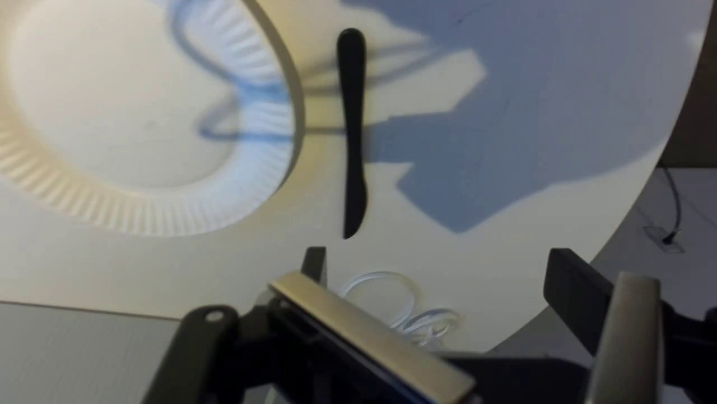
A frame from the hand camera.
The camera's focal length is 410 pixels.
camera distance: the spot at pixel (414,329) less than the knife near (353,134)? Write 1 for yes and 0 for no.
0
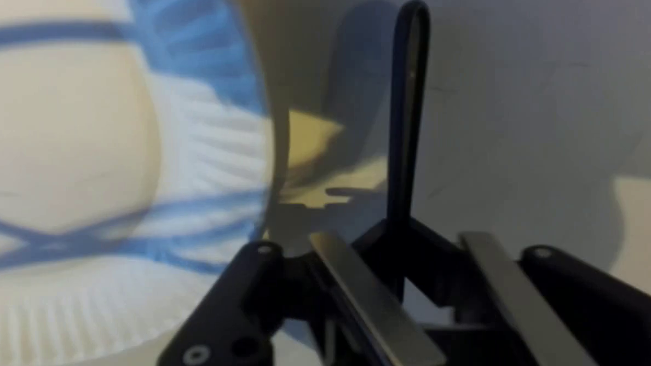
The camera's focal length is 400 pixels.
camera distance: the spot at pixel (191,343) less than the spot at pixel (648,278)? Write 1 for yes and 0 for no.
1
